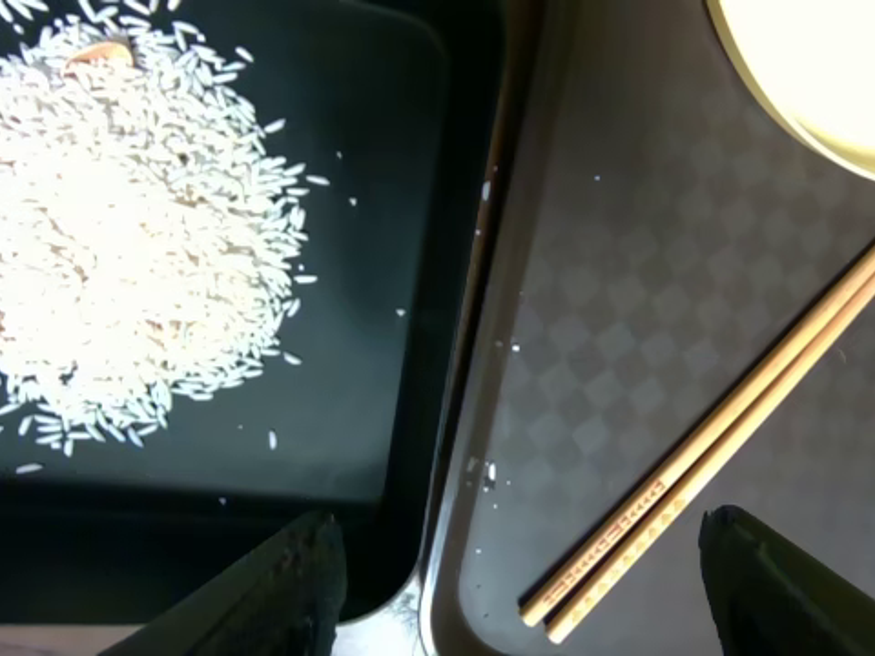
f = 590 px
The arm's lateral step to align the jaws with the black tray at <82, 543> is 127 millimetres left.
